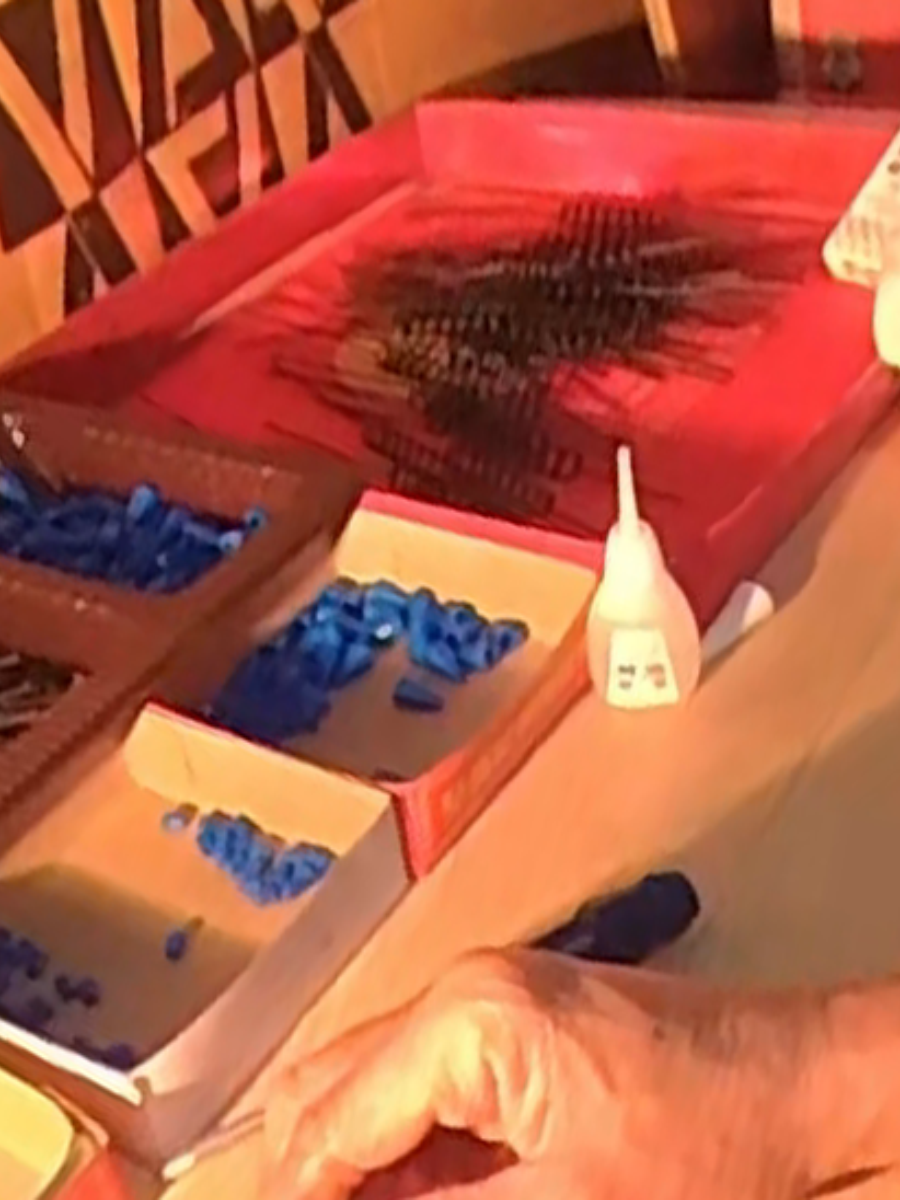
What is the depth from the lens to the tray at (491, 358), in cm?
78.1
